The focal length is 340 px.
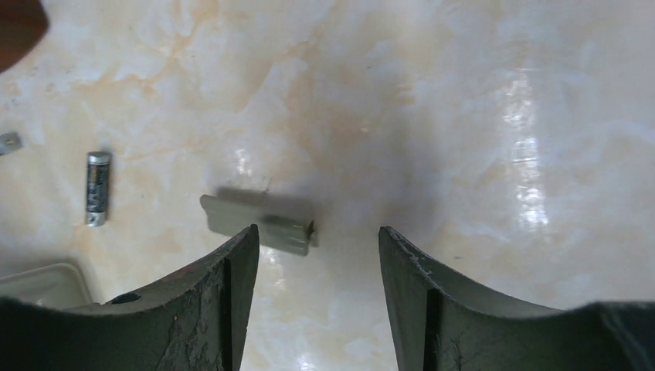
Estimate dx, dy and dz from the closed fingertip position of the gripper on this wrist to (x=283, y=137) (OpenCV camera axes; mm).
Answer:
(-17, -44, 6)

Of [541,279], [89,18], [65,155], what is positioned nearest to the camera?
[541,279]

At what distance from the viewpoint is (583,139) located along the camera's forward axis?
0.124m

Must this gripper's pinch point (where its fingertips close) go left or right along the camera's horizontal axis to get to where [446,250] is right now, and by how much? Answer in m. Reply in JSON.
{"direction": "right", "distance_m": 0.056}

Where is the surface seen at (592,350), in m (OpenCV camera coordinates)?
(0.029, 0.018, 0.036)

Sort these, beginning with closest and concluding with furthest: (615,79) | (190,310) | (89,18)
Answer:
1. (190,310)
2. (615,79)
3. (89,18)

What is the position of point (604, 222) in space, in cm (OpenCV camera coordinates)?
(10.8, 1.3, 12.8)

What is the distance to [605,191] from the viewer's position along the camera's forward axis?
126 mm

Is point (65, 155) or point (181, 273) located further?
point (65, 155)

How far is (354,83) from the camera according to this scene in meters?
0.141

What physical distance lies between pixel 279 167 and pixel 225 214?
0.038m

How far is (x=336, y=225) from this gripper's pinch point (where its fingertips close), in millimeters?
12

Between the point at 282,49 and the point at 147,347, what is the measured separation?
0.126 meters

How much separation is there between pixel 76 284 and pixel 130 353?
205mm

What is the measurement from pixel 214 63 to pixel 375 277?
125 mm

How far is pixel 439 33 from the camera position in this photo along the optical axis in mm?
128

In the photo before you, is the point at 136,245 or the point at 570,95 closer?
the point at 570,95

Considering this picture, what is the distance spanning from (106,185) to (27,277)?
0.081m

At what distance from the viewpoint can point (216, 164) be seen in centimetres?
16.7

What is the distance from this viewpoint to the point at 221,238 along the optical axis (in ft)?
0.580

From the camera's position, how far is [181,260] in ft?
0.613

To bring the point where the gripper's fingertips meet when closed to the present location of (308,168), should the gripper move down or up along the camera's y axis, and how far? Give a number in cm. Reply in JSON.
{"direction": "up", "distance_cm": 2.9}

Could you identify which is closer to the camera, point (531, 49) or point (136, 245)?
point (531, 49)

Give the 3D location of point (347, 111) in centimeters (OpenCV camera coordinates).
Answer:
(0.9, -3.3, 14.4)

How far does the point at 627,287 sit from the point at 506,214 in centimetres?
5.4

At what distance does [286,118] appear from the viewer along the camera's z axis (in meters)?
0.152

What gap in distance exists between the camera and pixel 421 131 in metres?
0.138
